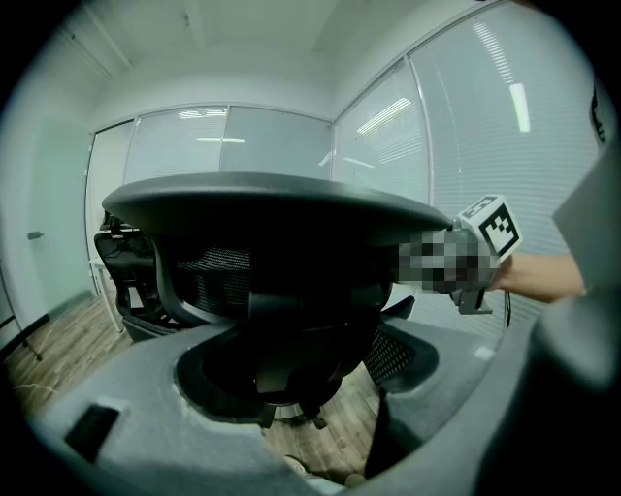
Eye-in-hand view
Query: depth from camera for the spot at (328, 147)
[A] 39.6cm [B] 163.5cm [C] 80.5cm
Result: B
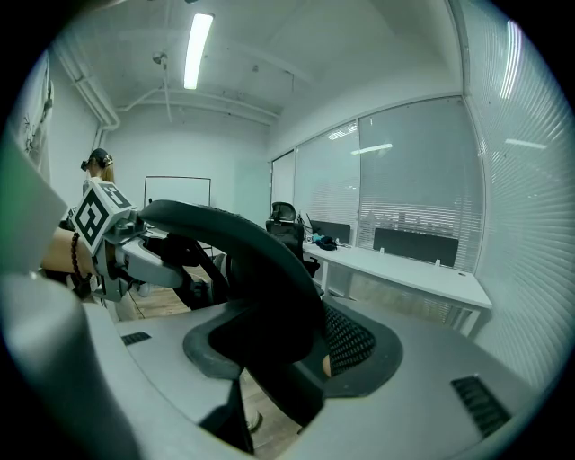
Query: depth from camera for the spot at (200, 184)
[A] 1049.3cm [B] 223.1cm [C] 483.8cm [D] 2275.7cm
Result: B
